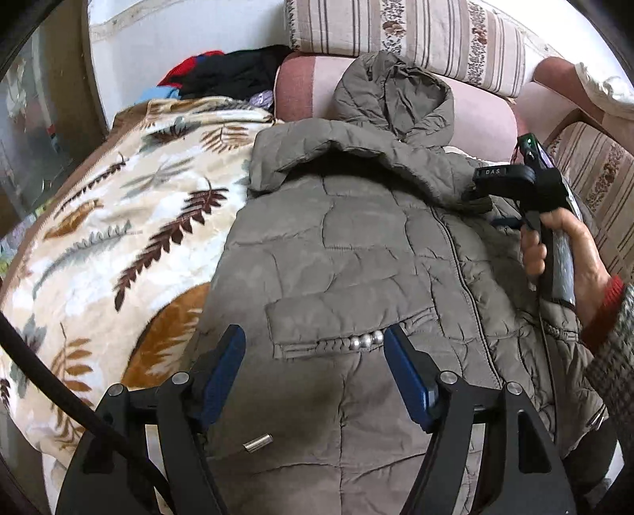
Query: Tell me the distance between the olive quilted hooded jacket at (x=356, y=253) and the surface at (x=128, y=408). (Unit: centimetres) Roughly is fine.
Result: 21cm
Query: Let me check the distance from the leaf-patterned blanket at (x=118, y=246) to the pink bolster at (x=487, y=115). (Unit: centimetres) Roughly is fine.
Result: 88cm
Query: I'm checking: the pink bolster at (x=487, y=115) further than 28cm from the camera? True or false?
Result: true
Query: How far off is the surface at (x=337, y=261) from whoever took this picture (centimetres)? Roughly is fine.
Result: 22cm
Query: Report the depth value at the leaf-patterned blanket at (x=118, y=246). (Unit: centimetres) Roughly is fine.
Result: 25cm
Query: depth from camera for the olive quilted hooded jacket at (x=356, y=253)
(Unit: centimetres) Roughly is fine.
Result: 23cm
